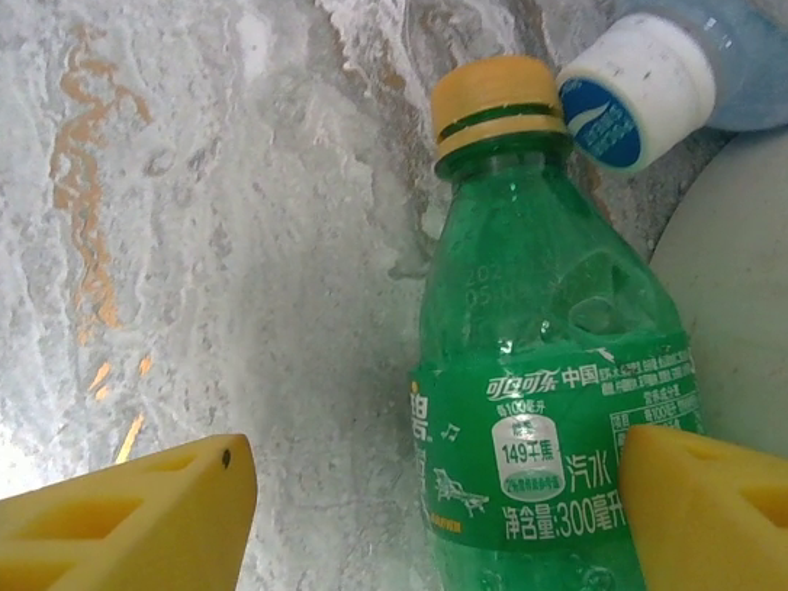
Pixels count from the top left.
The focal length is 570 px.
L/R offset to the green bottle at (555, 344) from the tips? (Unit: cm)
right 2.0cm

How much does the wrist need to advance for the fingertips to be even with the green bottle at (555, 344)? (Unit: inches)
0.4in

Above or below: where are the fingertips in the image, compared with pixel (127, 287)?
below

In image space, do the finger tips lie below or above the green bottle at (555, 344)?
below

